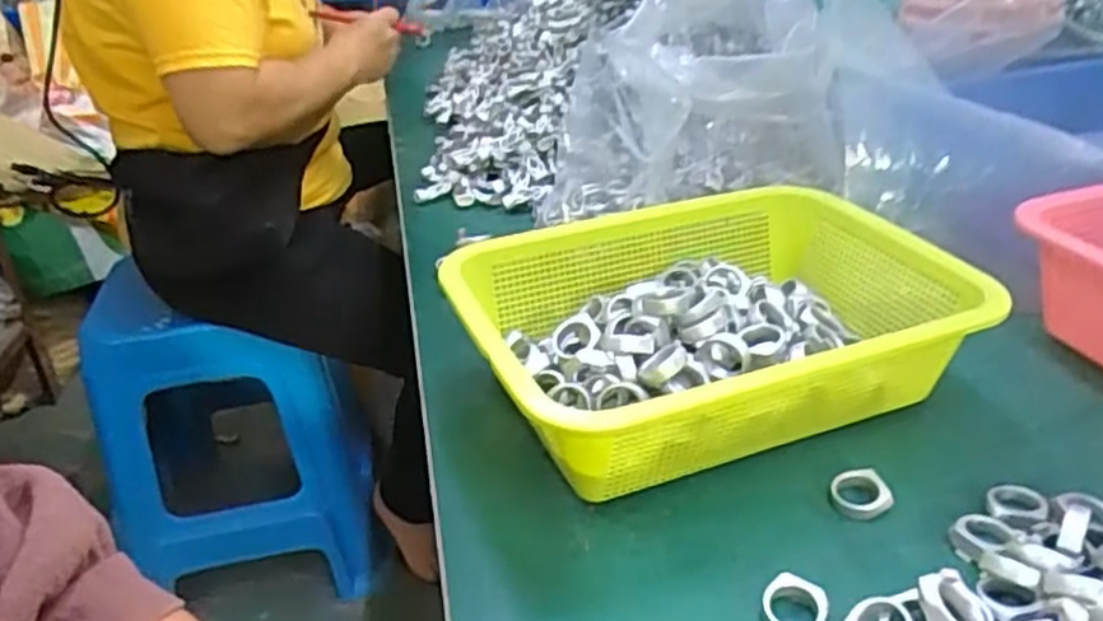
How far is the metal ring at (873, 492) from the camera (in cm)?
40.4
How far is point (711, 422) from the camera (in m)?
0.433
